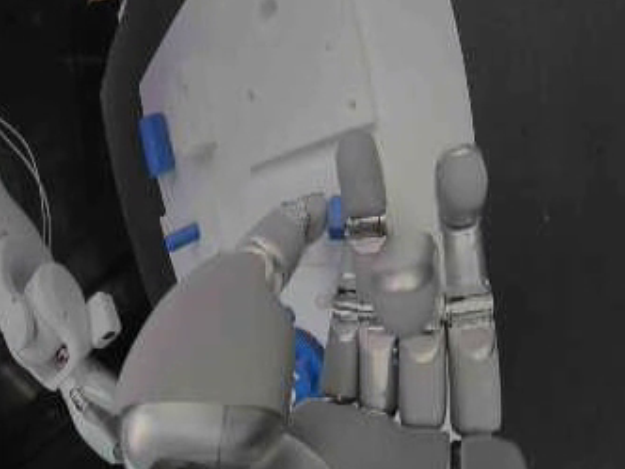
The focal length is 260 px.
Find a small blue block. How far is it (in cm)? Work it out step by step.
Position in the image: (155, 130)
Edges: (150, 116), (162, 173)
Size in pixels = sqrt((162 - 150)**2 + (173 - 116)**2) = 58 px
Real size ~ 6.1 cm
Depth = focal length * real size / size in pixels = 260 * 6.1 / 58 = 27.3 cm
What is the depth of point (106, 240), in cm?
75.1
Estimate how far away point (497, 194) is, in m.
0.115
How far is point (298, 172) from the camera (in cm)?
18.5
